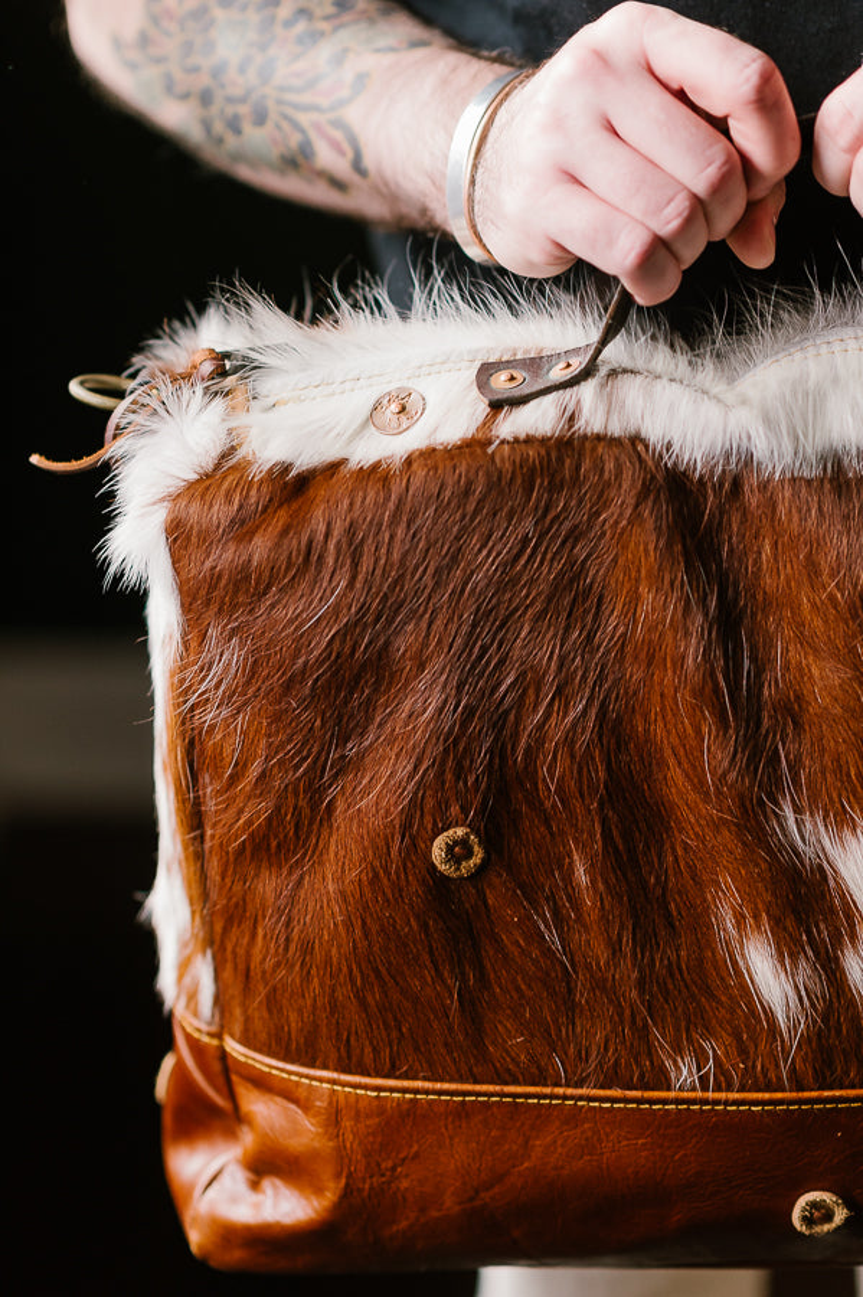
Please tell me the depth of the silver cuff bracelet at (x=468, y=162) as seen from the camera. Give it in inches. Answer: 18.9 inches
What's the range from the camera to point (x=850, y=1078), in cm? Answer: 45.2 centimetres
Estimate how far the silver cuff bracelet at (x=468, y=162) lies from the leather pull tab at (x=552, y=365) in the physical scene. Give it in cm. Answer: 8.6 centimetres
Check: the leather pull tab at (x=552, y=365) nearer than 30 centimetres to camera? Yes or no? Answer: No
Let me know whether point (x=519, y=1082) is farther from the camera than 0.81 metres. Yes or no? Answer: No
